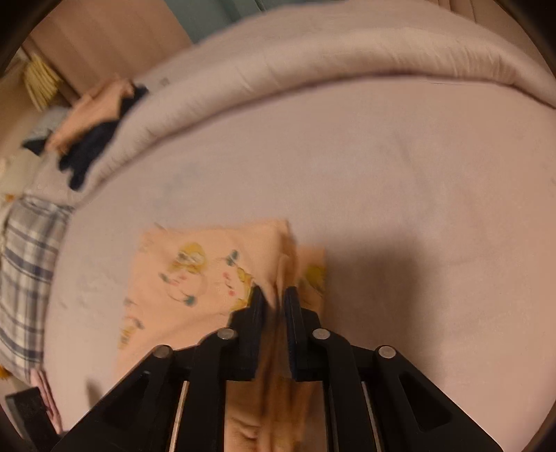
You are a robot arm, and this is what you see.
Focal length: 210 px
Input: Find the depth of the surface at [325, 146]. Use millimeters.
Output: 188
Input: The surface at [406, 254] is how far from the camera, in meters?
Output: 0.124
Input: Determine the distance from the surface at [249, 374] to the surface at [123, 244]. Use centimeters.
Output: 29.1
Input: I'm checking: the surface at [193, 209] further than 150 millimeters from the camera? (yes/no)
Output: Yes
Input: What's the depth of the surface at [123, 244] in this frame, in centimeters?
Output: 25.4
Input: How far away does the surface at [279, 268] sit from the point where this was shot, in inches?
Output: 4.6
